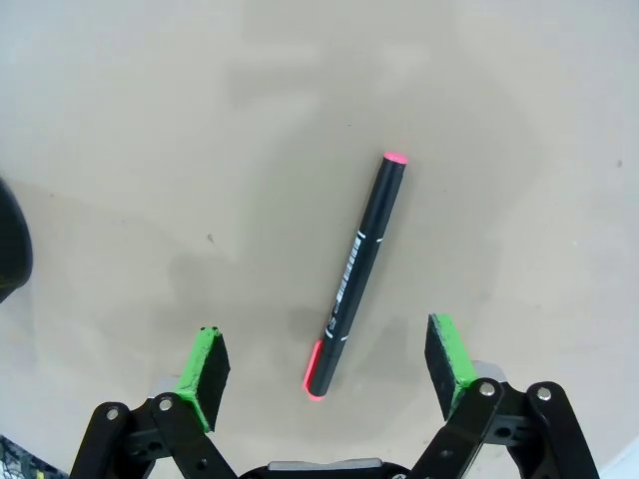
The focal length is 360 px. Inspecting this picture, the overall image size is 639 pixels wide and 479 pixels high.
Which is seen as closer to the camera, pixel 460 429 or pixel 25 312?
pixel 460 429

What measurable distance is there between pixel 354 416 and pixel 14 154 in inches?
9.62

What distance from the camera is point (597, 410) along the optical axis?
8.57 inches

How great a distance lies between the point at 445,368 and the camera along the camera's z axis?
0.109 m

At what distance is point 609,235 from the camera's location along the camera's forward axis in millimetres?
147

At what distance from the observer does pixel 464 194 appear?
0.464 ft

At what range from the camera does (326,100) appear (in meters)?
0.127

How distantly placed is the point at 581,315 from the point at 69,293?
11.61 inches

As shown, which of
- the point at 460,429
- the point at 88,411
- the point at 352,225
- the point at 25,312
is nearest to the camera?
the point at 460,429

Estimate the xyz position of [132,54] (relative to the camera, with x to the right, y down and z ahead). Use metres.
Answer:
(-0.075, -0.077, 0.117)

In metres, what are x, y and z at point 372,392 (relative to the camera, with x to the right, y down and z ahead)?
(0.030, 0.083, 0.194)

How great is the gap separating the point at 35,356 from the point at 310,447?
0.688ft

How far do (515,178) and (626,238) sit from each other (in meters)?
0.089

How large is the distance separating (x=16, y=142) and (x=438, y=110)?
0.198m

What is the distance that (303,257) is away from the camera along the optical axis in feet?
0.512

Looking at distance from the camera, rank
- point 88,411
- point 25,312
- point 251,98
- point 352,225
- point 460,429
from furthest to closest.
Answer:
point 88,411 > point 25,312 > point 352,225 > point 251,98 > point 460,429

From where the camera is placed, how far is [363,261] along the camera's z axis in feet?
0.485

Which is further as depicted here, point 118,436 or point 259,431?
point 259,431

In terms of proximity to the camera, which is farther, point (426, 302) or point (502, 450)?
point (502, 450)

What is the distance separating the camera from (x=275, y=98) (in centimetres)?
12.7

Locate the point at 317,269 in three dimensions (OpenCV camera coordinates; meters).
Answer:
(-0.001, 0.010, 0.158)

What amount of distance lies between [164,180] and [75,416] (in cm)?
23.2

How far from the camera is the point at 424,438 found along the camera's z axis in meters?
0.218
